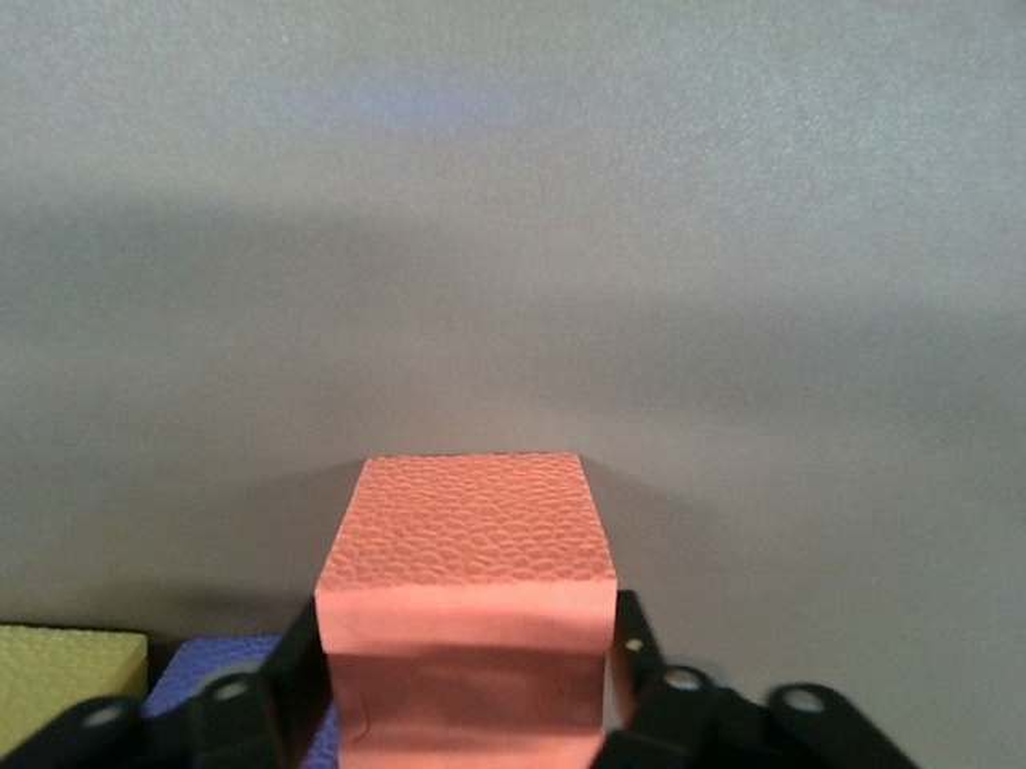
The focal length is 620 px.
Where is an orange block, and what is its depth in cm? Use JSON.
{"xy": [465, 593], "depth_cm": 11.9}
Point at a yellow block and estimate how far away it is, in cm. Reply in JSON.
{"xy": [55, 668], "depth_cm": 17.8}
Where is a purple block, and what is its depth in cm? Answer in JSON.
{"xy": [201, 657], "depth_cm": 18.3}
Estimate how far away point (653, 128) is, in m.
0.15
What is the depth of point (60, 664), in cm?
17.9
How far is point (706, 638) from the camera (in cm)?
19.7
